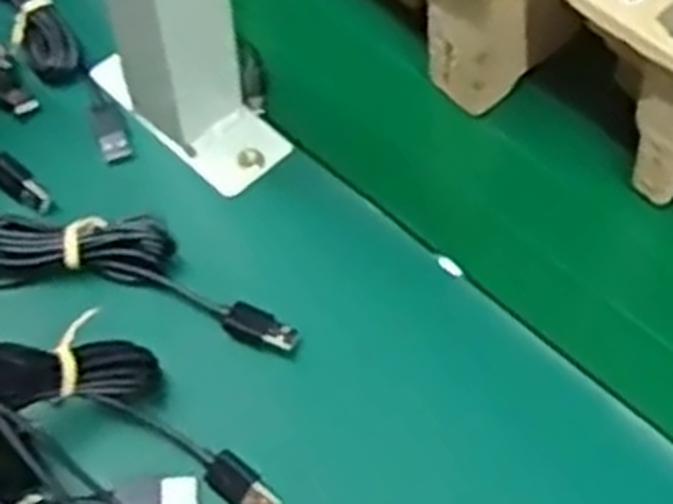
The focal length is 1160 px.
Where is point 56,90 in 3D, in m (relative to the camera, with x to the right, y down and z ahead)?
(-0.133, -0.077, 0.551)

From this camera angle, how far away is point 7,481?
434 millimetres

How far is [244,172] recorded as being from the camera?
1.719 ft

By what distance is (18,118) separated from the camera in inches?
21.31

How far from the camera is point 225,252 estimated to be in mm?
509

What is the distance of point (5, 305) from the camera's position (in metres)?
0.51

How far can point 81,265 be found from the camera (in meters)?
0.49

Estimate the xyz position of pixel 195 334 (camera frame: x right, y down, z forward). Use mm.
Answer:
(-61, 36, 502)

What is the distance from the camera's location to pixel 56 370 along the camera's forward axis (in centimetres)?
44.4

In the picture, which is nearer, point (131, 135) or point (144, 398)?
point (144, 398)

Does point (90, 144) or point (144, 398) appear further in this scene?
point (90, 144)

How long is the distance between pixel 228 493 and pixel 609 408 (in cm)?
15.5

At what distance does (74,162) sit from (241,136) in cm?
7.7

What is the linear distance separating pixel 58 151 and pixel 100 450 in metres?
0.14

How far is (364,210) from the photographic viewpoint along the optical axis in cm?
51.6

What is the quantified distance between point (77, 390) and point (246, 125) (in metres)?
0.16

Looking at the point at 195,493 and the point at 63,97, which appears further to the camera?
the point at 63,97

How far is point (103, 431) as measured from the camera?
1.564ft

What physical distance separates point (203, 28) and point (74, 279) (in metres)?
0.12

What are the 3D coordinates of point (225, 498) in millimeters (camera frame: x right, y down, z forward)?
(-43, 95, 450)

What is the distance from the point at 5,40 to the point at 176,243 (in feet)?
0.45
